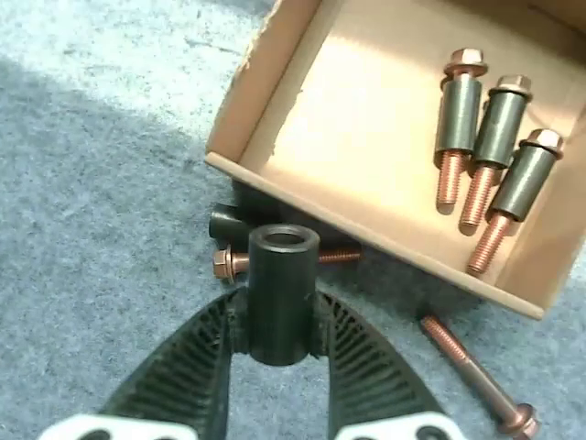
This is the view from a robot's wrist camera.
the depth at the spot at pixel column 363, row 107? 21.7 cm
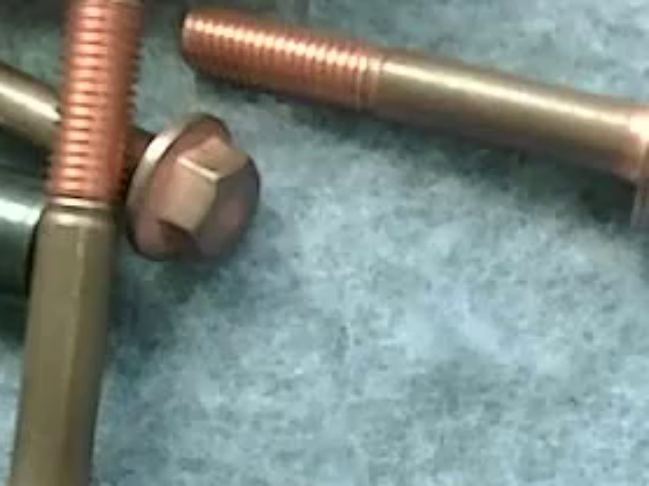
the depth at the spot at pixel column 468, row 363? 14.0 cm
